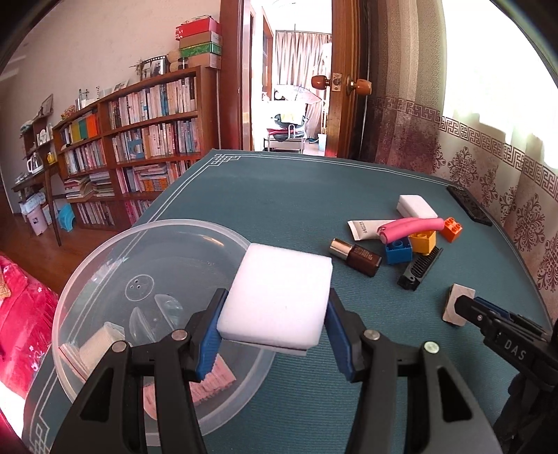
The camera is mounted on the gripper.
Sweeping your eyes left to right across the picture, which one do you see second, the white sponge or the white tube?
=> the white tube
Suppose someone at the camera is told the white tube is rightward of the white sponge. Were they told the truth?
=> yes
First claim: the white tube is closer to the camera than the white sponge. Second claim: the white sponge is closer to the camera than the white tube. Which should be rejected, the first claim or the second claim?
=> the first claim
If this were one lens of a stereo pair, which would show the smaller disparity between left and right images: the white tube or the white sponge?
=> the white tube
